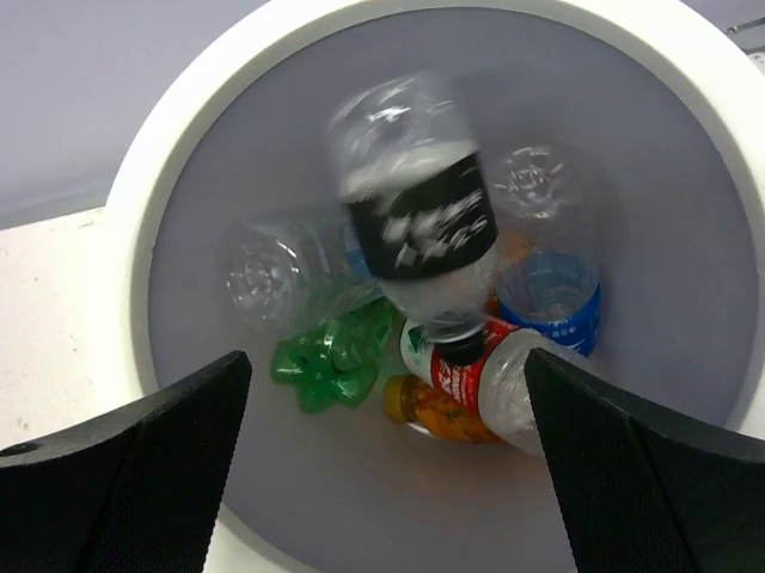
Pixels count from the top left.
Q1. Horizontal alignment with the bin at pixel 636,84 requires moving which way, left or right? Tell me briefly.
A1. The answer is right.

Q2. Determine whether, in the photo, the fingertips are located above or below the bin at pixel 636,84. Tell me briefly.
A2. In the photo, the fingertips are below the bin at pixel 636,84.

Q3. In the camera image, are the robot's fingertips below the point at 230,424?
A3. No.

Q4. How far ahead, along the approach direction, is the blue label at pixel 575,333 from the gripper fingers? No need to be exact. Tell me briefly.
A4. Approx. 81 mm.

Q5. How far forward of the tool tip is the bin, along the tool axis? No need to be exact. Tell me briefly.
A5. About 96 mm.

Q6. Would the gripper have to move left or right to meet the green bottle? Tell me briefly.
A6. Left, no doubt.

